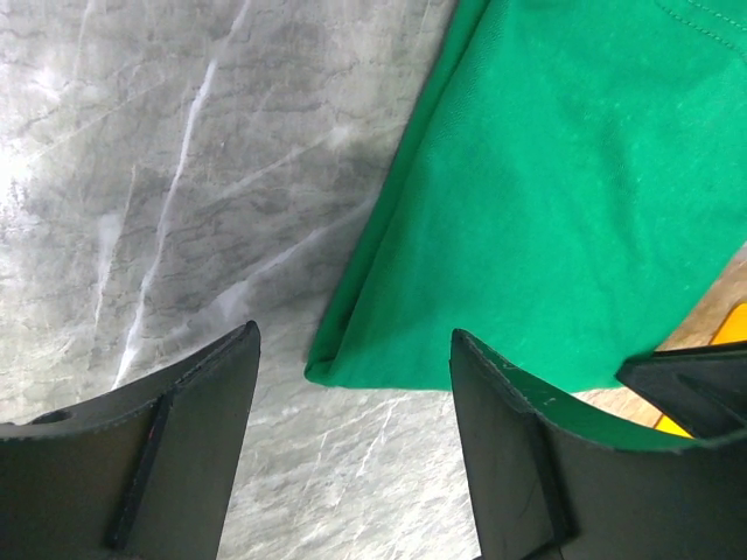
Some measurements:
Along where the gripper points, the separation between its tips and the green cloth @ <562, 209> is 0.066 m.
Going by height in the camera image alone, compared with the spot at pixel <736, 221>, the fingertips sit lower.
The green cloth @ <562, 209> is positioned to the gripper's right.
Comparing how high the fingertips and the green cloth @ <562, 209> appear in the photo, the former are lower.
